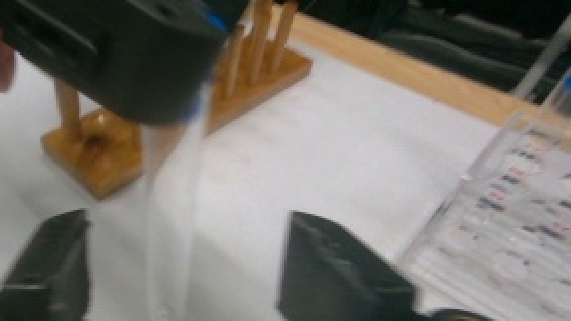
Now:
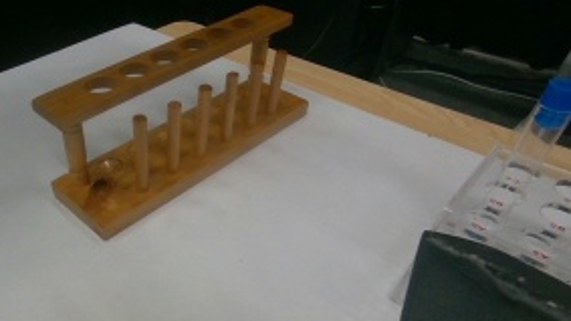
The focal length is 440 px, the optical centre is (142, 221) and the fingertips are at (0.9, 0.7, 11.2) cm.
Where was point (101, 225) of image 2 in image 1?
[95, 184]
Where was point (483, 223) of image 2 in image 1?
[502, 192]
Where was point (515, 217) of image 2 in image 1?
[534, 186]
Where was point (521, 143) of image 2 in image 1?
[543, 111]
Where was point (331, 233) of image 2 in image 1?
[334, 199]
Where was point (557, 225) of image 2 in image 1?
out of view
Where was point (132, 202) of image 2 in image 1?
[127, 162]
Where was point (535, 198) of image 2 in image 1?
[554, 168]
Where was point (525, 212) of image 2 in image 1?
[544, 182]
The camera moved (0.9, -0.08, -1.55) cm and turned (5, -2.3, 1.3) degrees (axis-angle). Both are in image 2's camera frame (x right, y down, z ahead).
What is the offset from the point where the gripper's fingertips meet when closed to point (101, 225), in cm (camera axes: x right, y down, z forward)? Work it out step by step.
Same point in image 1: (95, 184)
Lens distortion: small
With the camera's turn undone = (95, 184) rotated by (-5, 2.3, -1.3) degrees = (113, 223)
Shift in x = 113 - 101 = 12 px
Pixels from centre = 113 - 142 = -29 px
Depth = (focal length * move right - pixels from centre * move ahead) / shift = (440 * 0.9 - (-29) * (-1.55)) / 12 = (396 - 44.95) / 12 = 351.05 / 12 = 29.3 cm
Right of the camera = (x - centre x) * depth / focal length = (101 - 142) * 29.3 / 440 = -2.7 cm
Down from the camera = (y - centre y) * depth / focal length = (225 - 221) * 29.3 / 440 = 0.3 cm
Offset = (right, down, depth) - fingertips = (-2.7, 0.3, 29.3) - (0.9, 0.7, 11.2) = (-3.6, -0.4, 18.1) cm
Would closing now pinch that exact spot? no
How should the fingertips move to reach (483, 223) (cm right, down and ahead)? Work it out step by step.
Same point in image 1: (502, 192)
Lens distortion: small
With the camera's turn undone = (502, 192) rotated by (-5, 2.3, -1.3) degrees = (531, 221)
Shift in x = 531 - 483 = 48 px
Pixels from centre = 531 - 142 = 389 px
Depth = (focal length * move right - pixels from centre * move ahead) / shift = (440 * 0.9 - 389 * (-1.55)) / 48 = (396 - (-602.95)) / 48 = 998.95 / 48 = 20.8 cm
Right of the camera: about 16.3 cm
Down from the camera: about 0.1 cm
Offset = (right, down, depth) - fingertips = (16.3, 0.1, 20.8) - (0.9, 0.7, 11.2) = (15.4, -0.6, 9.6) cm
Would closing now pinch that exact spot? no
